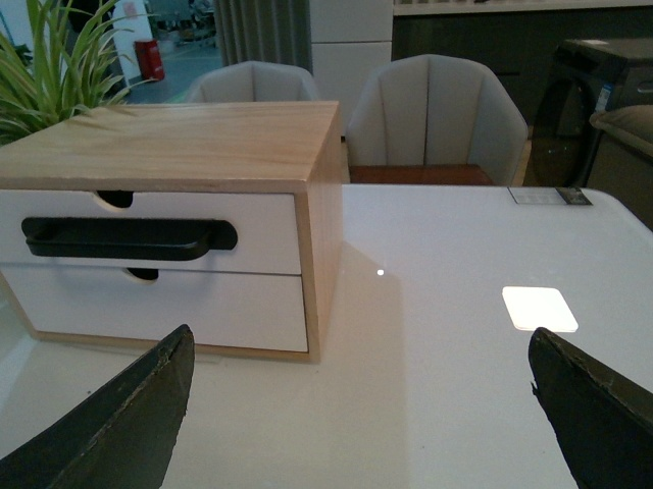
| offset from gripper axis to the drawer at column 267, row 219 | 5.7 centimetres to the left / 7.7 centimetres down |
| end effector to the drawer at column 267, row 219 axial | 22.7 centimetres |
